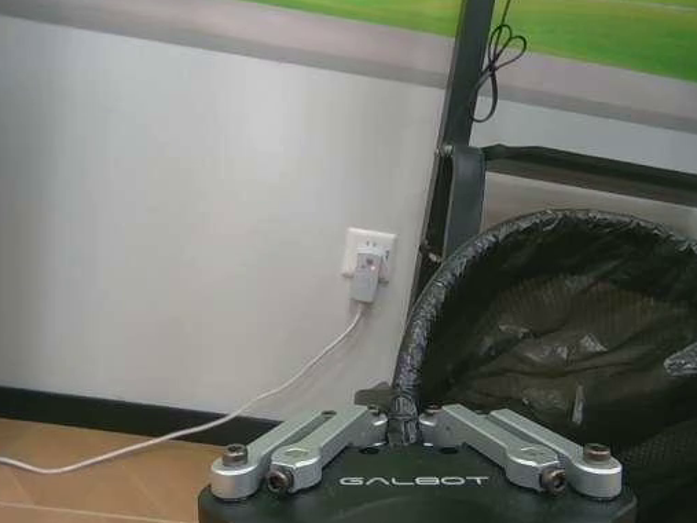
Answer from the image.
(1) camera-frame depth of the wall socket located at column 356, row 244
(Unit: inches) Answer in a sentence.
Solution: Looking through the camera, the wall socket located at column 356, row 244 is about 37.4 inches away.
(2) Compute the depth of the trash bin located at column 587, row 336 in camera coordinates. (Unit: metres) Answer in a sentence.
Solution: The trash bin located at column 587, row 336 has a depth from the camera of 0.252 metres.
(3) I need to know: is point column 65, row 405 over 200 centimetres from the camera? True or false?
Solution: False.
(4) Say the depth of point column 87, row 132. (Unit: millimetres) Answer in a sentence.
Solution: Looking through the camera, point column 87, row 132 is about 924 millimetres away.
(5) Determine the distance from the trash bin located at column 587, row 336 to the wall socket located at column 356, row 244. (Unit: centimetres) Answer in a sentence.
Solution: Going straight from the trash bin located at column 587, row 336 to the wall socket located at column 356, row 244 covers 70.8 centimetres.
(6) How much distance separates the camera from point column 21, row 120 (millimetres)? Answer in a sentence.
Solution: Relative to the camera, point column 21, row 120 sits at a depth of 920 millimetres.
